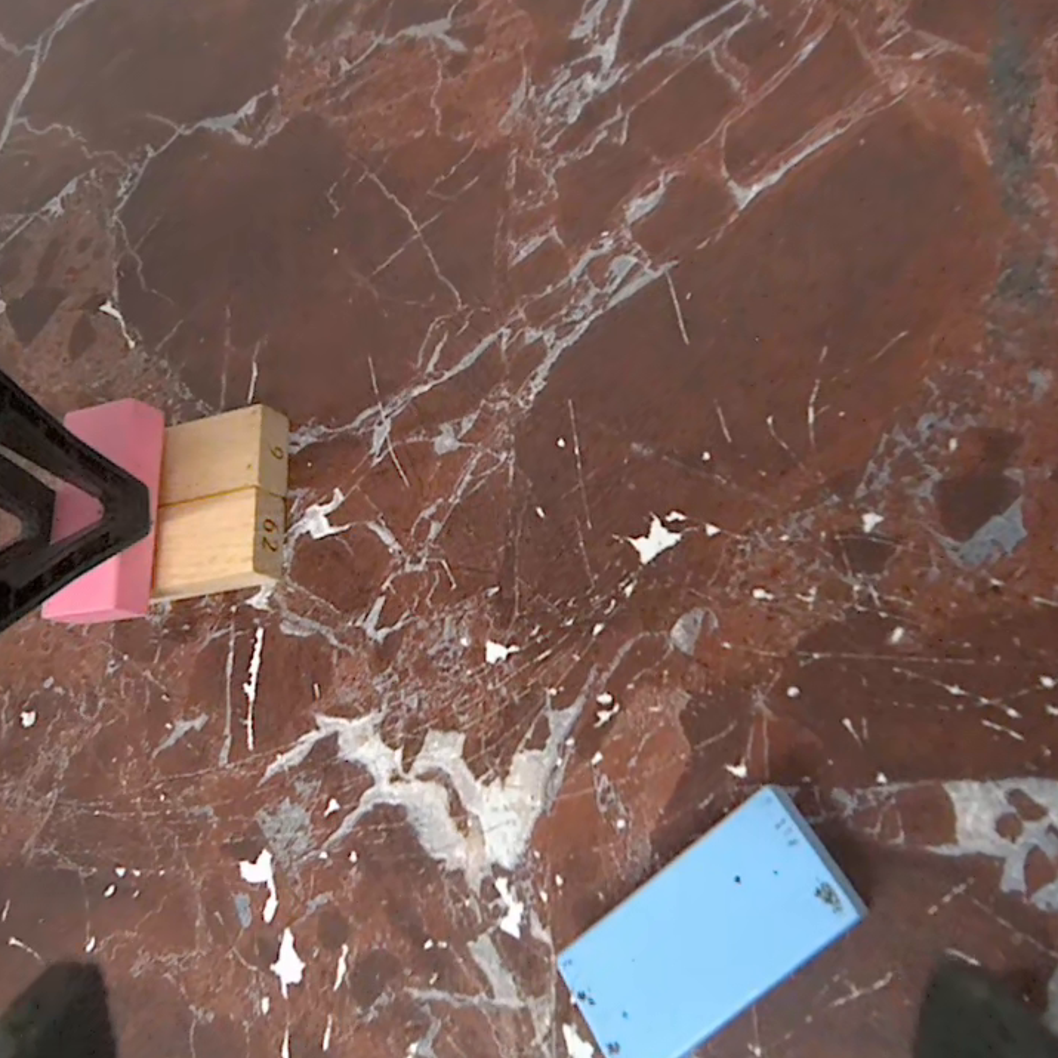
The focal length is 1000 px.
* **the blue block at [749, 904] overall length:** 61 mm
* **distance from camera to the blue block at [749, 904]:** 206 mm
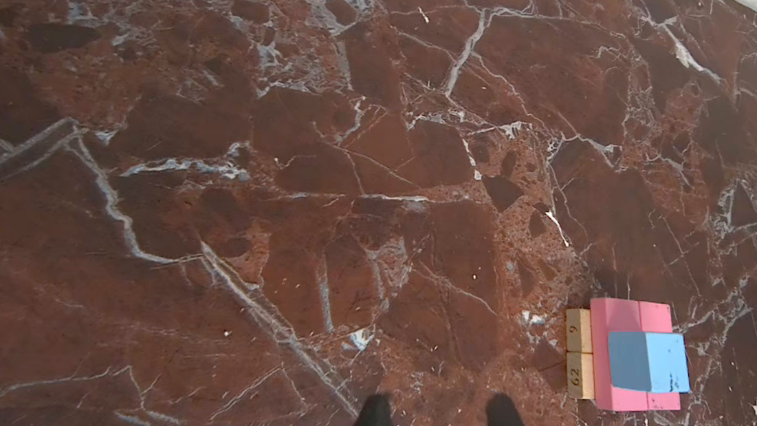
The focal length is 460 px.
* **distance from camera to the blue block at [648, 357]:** 254 mm
